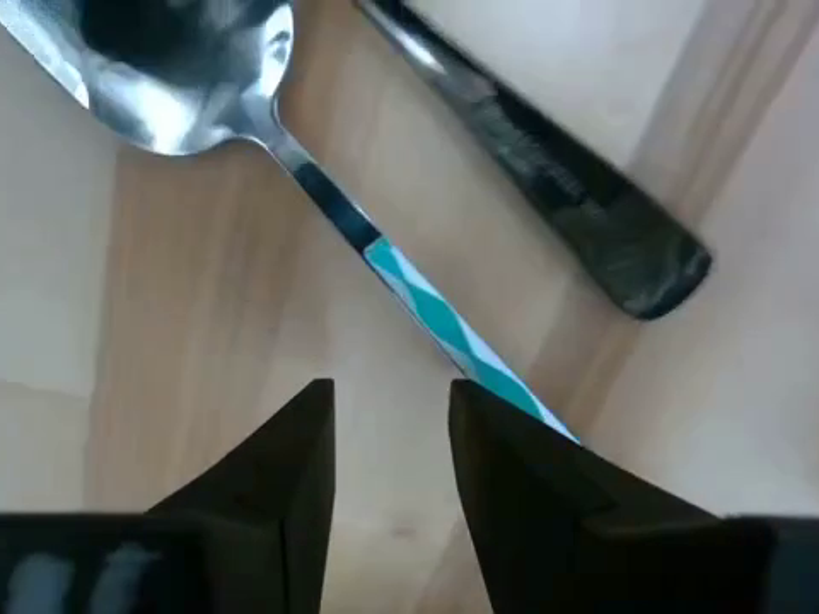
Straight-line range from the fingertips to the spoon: 7.1 cm.
